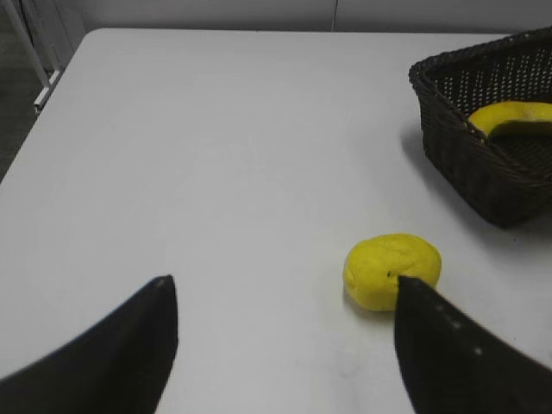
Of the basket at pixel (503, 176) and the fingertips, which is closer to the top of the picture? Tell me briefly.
The basket at pixel (503, 176) is nearer the top of the picture than the fingertips.
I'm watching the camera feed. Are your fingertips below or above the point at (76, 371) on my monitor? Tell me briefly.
In the image, the fingertips are above the point at (76, 371).
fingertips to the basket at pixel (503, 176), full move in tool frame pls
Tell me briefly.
Move the gripper 18.8cm right, 4.0cm down and 24.6cm forward.
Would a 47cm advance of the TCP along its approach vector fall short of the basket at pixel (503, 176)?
No
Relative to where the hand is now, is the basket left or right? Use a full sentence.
For alignment with the basket, the direction of travel is right.
